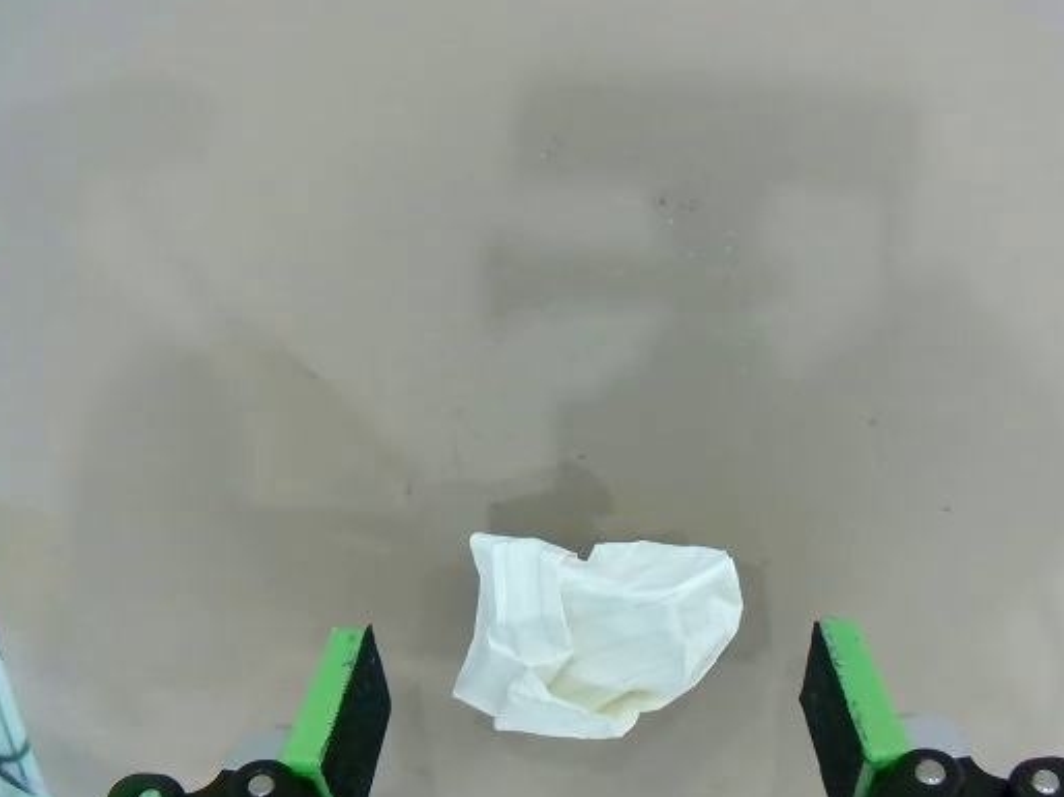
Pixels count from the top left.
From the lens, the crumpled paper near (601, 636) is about 132 millimetres away.
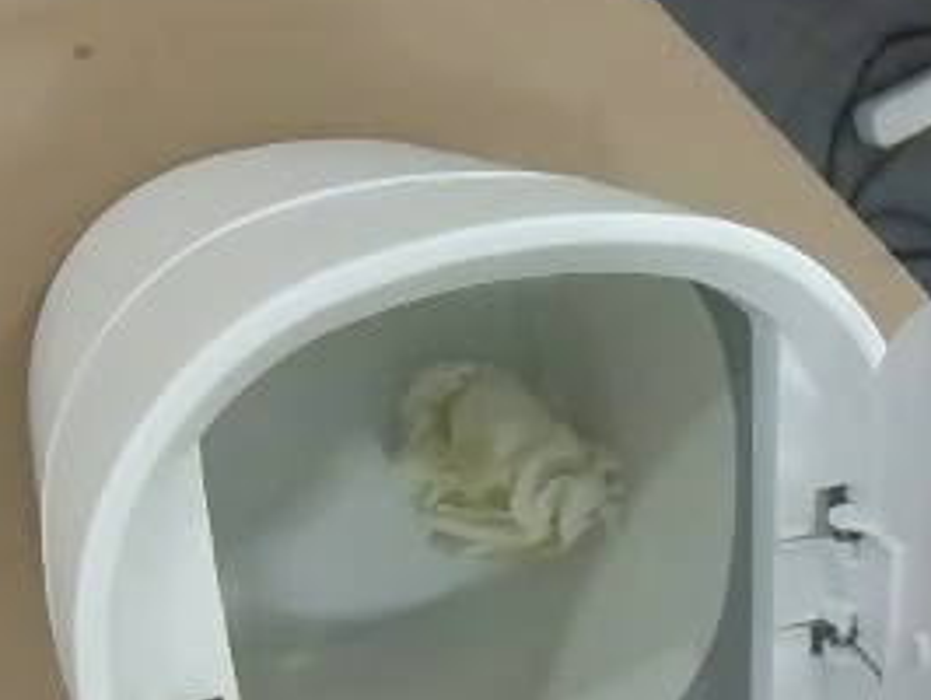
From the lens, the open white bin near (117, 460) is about 147 millimetres away.
